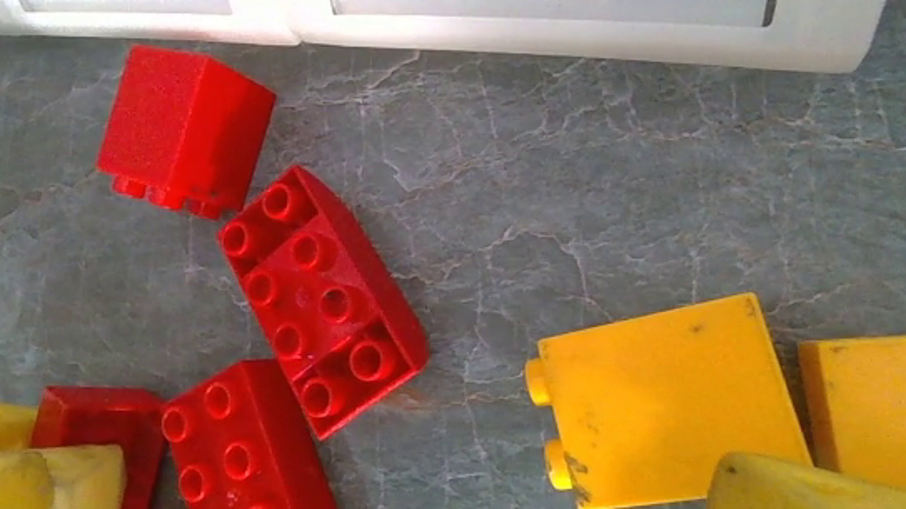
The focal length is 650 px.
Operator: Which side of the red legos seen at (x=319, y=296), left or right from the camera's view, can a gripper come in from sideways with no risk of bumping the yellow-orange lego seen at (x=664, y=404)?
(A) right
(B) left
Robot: (B) left
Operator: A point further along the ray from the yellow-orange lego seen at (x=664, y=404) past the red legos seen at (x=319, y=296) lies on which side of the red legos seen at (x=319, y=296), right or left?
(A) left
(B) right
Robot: (A) left
